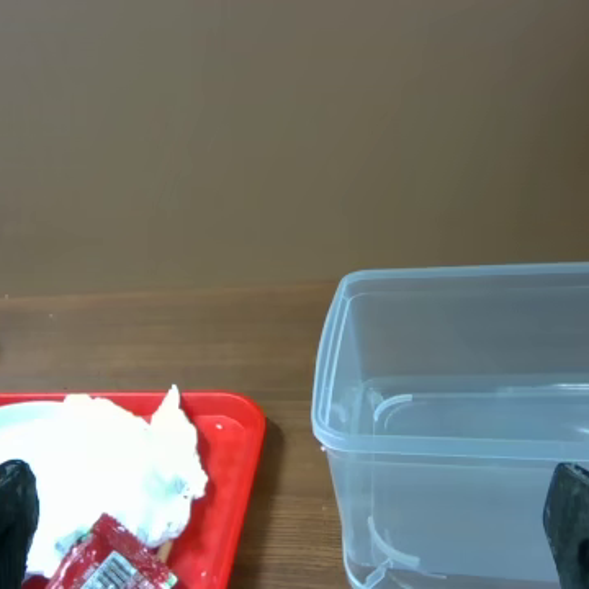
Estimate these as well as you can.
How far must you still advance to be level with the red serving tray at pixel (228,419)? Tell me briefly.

Looks like 0.260 m.

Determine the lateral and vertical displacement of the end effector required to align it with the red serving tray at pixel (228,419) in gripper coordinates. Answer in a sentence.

The gripper should go 0.050 m left and 0.188 m down.

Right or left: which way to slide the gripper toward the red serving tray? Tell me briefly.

Left, that's it.

